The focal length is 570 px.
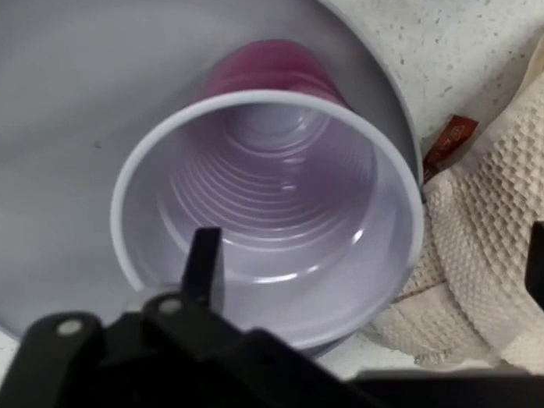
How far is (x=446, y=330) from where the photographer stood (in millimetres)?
266

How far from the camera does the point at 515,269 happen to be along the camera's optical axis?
24.3cm

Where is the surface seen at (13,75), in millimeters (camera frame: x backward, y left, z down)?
(-268, 123, -61)

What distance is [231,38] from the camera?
0.842ft

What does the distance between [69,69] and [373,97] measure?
0.470 feet

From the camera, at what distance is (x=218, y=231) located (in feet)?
0.507

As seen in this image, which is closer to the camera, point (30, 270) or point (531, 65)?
point (531, 65)

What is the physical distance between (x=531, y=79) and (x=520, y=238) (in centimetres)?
6.6

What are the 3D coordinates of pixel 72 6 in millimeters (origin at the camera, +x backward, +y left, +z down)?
(-249, 89, -88)

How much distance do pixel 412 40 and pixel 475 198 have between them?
0.077 meters

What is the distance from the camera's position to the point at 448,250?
25.8cm

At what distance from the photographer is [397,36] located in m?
0.258

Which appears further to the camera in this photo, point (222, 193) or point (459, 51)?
point (459, 51)

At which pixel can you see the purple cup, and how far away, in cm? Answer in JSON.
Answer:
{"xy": [272, 196], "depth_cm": 24.1}

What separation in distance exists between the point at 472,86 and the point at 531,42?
3.2 cm

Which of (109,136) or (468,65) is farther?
(109,136)

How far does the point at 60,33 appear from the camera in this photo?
256 millimetres

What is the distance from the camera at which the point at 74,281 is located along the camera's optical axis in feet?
1.097
